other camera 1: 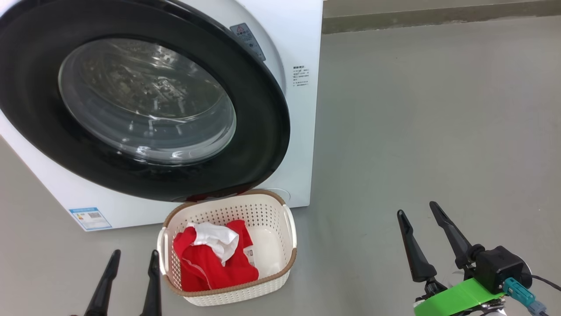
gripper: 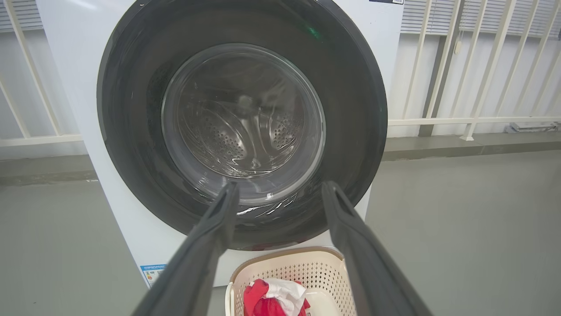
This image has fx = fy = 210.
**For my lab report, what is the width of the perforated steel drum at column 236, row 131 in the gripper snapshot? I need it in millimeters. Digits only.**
321

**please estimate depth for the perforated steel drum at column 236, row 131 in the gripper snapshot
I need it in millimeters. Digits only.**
465

